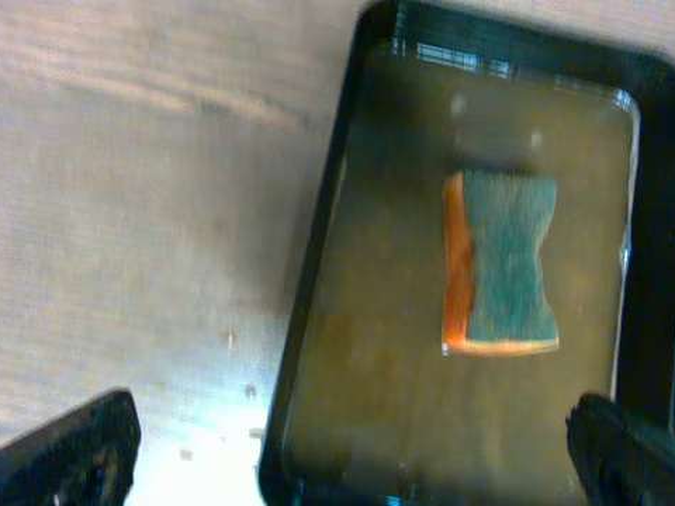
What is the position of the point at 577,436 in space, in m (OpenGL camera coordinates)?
(0.049, -0.038, -0.091)

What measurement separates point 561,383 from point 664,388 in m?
0.048

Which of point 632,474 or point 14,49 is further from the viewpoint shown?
point 14,49

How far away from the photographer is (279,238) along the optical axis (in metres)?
0.257

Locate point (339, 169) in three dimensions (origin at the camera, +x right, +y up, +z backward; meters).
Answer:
(0.001, 0.048, -0.260)

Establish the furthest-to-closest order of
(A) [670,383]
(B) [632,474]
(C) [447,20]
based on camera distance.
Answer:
(C) [447,20] > (A) [670,383] > (B) [632,474]

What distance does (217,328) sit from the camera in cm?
24.8

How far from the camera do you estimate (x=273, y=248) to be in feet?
0.839

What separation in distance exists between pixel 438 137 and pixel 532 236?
8.0 centimetres

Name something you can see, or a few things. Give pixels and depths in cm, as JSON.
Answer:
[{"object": "rectangular dark tray", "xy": [324, 281], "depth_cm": 25.1}, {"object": "green-and-orange sponge", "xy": [501, 262], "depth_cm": 22.8}]

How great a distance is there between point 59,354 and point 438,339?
0.201m

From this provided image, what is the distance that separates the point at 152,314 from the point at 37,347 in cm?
6.1

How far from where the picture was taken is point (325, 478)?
0.238m

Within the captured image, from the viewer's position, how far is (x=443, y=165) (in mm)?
263

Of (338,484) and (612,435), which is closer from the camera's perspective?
(612,435)

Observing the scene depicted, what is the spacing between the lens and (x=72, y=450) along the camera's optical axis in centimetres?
7.5

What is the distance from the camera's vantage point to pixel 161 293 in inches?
9.84

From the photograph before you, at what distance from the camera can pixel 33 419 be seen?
0.238 metres
